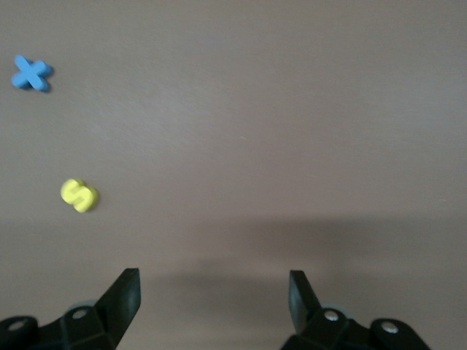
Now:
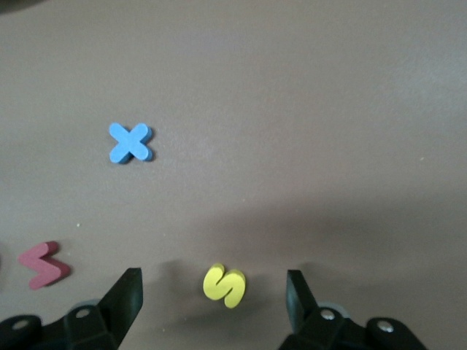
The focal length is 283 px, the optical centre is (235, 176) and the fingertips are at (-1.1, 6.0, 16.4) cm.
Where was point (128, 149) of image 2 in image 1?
[27, 78]
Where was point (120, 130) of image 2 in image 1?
[24, 62]
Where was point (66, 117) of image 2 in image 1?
out of view
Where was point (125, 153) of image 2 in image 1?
[24, 81]
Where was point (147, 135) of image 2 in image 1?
[45, 71]
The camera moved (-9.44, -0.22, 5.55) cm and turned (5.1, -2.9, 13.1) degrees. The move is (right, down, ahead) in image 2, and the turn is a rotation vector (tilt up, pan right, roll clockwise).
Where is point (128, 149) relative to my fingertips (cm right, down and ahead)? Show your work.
Same point in image 1: (27, 78)
Lens distortion: small
With the camera's turn undone = (27, 78) rotated by (-5.1, 2.9, -13.1) degrees = (39, 153)
Shift in x = 39 − 128 = -89 px
Pixels from centre = 39 − 235 = -196 px
Depth = (focal length × move right − pixels from centre × move ahead) ÷ shift = (283 × (-9.44) − (-196) × 5.55) ÷ (-89) = (-2671.52 − (-1087.8)) ÷ (-89) = -1583.72 ÷ (-89) = 17.8 cm
Right of the camera = (x − centre x) × depth ÷ focal length = (128 − 235) × 17.8 ÷ 283 = -6.7 cm
Down from the camera = (y − centre y) × depth ÷ focal length = (149 − 176) × 17.8 ÷ 283 = -1.7 cm
From the fingertips = (right, down, depth) − fingertips = (-6.7, -1.7, 17.8) − (-1.1, 6.0, 16.4) = (-5.6, -7.7, 1.4) cm
Between the fingers? no
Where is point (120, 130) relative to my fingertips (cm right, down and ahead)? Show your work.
Same point in image 1: (24, 62)
Lens distortion: small
With the camera's turn undone = (24, 62) rotated by (-5.1, 2.9, -13.1) degrees = (34, 139)
Shift in x = 34 − 120 = -86 px
Pixels from centre = 34 − 235 = -201 px
Depth = (focal length × move right − pixels from centre × move ahead) ÷ shift = (283 × (-9.44) − (-201) × 5.55) ÷ (-86) = (-2671.52 − (-1115.55)) ÷ (-86) = -1555.97 ÷ (-86) = 18.1 cm
Right of the camera = (x − centre x) × depth ÷ focal length = (120 − 235) × 18.1 ÷ 283 = -7.4 cm
Down from the camera = (y − centre y) × depth ÷ focal length = (130 − 176) × 18.1 ÷ 283 = -2.9 cm
From the fingertips = (right, down, depth) − fingertips = (-7.4, -2.9, 18.1) − (-1.1, 6.0, 16.4) = (-6.3, -8.9, 1.7) cm
Between the fingers? no
